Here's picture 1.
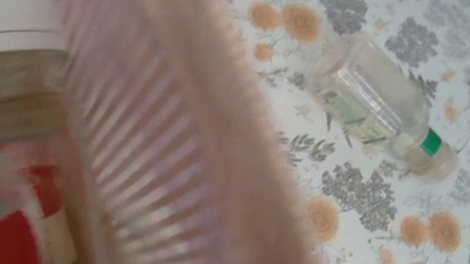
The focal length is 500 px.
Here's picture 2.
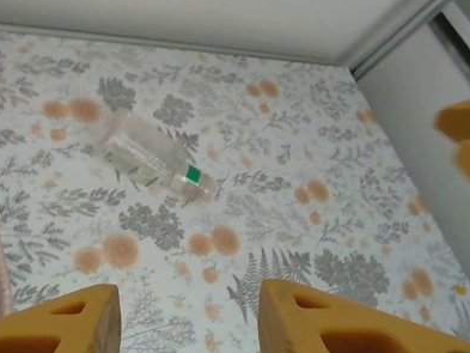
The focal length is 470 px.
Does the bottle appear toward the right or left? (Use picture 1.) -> Right.
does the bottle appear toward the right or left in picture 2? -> Left.
